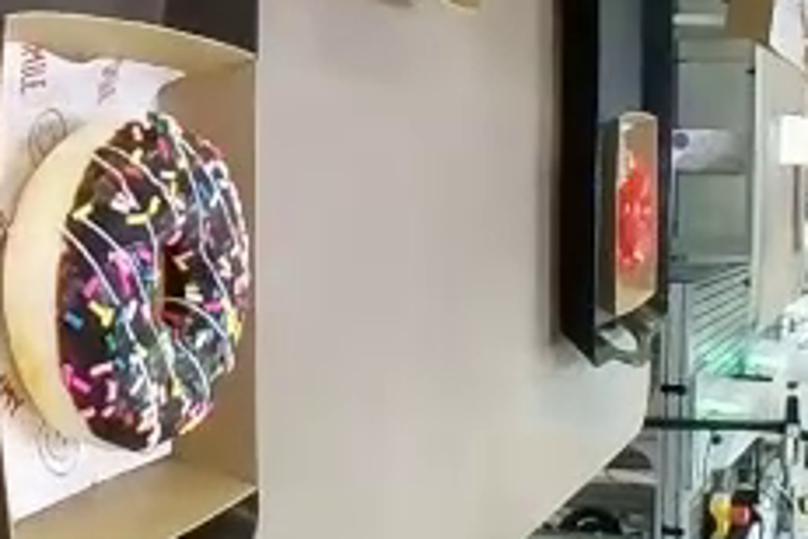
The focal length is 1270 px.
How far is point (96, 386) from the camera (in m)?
0.32
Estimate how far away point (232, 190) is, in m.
0.38
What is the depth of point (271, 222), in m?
0.49
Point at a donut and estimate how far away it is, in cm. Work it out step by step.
Location: (127, 246)
Edge pixels: (127, 120), (127, 446)
Span in pixels = 446 - 120 = 326 px
True span ~ 8.9 cm
Depth = focal length * true span / span in pixels = 1270 * 8.9 / 326 = 34.7 cm
